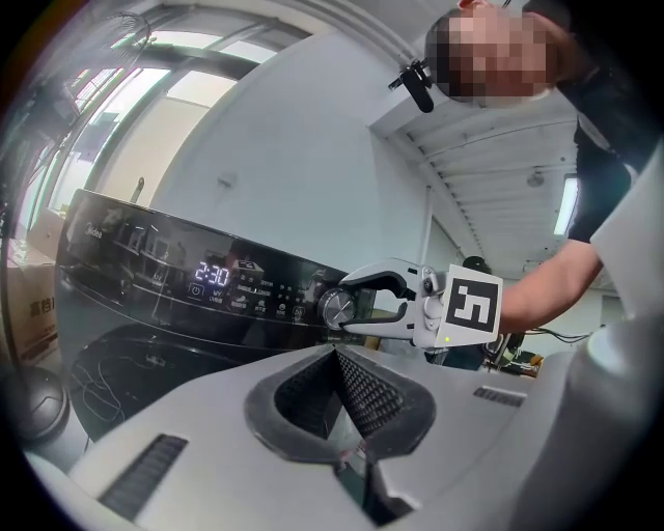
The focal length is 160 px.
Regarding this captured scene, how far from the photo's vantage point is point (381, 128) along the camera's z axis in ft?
4.04

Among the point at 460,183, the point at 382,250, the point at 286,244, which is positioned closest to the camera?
the point at 286,244

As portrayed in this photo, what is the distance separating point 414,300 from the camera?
0.626ft

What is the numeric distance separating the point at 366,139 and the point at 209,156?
1.35m

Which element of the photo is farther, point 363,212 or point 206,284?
point 363,212

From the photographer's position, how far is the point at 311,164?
1009mm

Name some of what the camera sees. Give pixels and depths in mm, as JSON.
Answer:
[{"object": "lit display", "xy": [211, 275], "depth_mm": 156}]

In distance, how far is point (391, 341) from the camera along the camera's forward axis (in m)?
1.31

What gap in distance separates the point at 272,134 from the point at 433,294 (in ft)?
4.21

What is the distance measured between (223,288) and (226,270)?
0.02 metres

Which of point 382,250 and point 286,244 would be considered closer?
point 286,244

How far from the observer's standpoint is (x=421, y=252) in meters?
1.76

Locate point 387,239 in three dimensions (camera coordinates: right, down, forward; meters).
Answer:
(0.530, -0.269, 1.437)

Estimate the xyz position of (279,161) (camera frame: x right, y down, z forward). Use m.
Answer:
(-0.348, -0.705, 0.896)

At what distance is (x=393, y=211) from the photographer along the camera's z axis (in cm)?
147.1

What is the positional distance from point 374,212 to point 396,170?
0.68 metres

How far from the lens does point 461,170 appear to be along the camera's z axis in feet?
5.04

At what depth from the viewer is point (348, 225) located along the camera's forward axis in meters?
1.20
